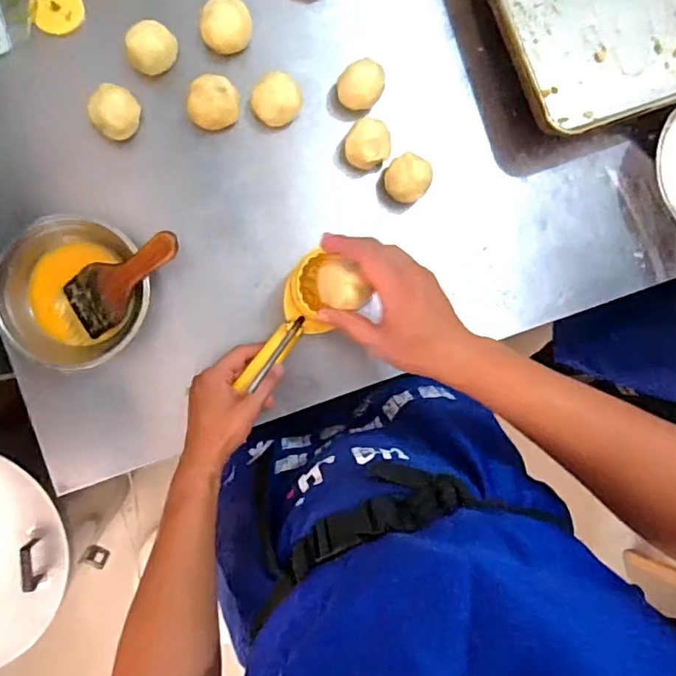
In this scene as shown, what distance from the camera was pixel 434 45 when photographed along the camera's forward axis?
64.2 cm

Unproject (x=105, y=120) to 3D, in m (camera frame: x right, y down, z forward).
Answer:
(-0.256, -0.238, 0.553)

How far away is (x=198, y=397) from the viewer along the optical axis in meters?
0.553

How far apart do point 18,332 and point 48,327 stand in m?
0.031

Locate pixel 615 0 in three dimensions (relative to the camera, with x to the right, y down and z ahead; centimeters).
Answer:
(32.6, -40.1, 64.9)

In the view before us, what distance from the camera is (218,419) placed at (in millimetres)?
532

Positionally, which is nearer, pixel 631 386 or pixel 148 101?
pixel 148 101

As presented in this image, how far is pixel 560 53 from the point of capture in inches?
25.26

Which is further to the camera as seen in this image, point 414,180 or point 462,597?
point 414,180

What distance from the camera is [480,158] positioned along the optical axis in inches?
26.12

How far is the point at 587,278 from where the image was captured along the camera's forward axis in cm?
68.0

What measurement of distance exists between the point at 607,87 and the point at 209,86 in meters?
0.463

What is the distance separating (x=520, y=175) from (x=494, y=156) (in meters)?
0.039

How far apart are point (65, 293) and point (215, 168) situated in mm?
226

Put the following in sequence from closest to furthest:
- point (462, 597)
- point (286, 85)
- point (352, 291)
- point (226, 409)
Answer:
point (462, 597)
point (352, 291)
point (226, 409)
point (286, 85)

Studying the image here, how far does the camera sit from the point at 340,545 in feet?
1.309

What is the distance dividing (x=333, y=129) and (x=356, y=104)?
0.037m

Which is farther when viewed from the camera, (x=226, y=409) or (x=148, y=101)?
(x=148, y=101)

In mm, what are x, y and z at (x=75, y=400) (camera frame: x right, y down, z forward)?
(-315, 74, 607)

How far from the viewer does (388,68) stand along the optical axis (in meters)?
0.633

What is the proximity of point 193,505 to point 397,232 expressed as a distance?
1.274 feet

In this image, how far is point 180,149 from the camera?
0.609 meters

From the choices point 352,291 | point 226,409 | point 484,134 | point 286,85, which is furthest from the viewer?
point 484,134
